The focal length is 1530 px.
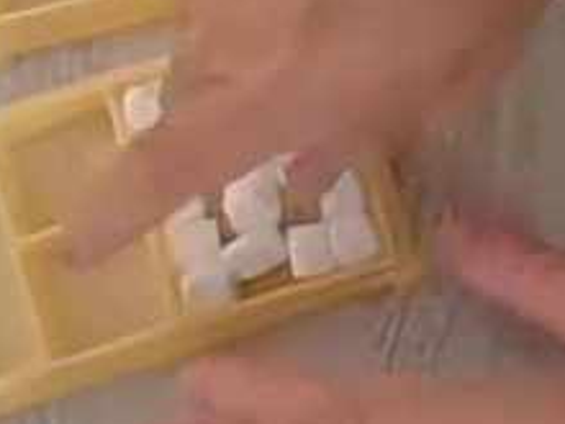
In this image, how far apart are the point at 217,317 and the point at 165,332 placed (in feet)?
0.044

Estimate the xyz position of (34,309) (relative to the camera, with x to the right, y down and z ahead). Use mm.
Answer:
(-62, 25, 398)

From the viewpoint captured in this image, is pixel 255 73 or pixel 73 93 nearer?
pixel 255 73

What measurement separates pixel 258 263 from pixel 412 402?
70 millimetres

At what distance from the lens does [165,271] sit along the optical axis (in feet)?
1.294

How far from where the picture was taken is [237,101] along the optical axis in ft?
1.092

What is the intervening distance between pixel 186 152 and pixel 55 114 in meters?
0.077

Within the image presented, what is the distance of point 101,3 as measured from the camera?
410mm

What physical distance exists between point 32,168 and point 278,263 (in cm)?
7.0

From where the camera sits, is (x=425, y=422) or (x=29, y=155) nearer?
(x=425, y=422)

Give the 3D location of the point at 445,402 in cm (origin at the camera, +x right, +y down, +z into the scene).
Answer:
(3.6, 4.2, 33.7)

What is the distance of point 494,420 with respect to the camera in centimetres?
33.3

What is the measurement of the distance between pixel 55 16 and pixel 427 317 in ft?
0.412

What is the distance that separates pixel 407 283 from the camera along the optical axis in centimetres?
38.7

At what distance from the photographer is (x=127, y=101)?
0.400 metres

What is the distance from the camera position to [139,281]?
0.395 metres

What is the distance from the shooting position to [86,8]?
1.347 feet

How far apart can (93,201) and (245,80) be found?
0.169 feet

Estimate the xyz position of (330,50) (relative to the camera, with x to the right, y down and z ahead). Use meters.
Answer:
(0.010, -0.034, 0.323)

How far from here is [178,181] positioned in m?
0.347

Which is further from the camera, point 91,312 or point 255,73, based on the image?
point 91,312
